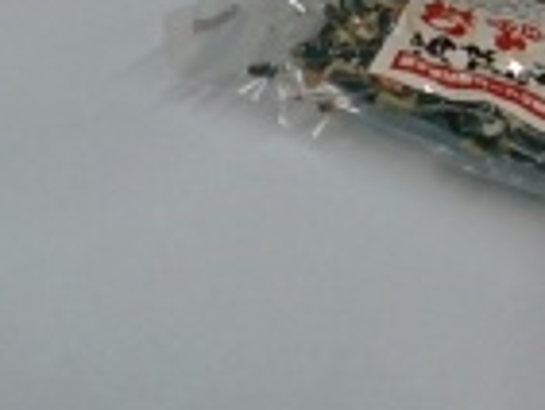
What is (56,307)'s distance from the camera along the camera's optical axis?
232 mm

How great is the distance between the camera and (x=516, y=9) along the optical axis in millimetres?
375

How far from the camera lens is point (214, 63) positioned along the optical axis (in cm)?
31.2

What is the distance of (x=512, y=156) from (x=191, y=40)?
12.3 centimetres

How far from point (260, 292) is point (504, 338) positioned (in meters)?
0.073

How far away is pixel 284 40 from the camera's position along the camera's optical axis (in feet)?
1.077

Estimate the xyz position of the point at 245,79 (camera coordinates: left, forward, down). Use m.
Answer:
(0.011, 0.309, -0.046)

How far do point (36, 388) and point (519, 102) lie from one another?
20.1cm

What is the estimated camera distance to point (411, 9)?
35.9 centimetres

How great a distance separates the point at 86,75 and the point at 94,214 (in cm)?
7.4

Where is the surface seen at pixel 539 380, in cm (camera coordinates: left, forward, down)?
(-7.4, 25.0, 5.0)

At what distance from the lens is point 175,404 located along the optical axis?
218mm

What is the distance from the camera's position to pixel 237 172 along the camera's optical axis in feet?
0.946

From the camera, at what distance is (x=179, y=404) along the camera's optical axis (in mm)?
218

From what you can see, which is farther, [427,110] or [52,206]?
[427,110]

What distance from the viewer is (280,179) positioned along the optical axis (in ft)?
0.951

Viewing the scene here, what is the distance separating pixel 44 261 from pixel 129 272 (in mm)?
25

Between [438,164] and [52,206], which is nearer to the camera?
[52,206]

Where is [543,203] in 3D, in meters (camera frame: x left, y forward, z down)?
(-0.093, 0.309, -0.001)

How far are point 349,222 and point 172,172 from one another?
61mm
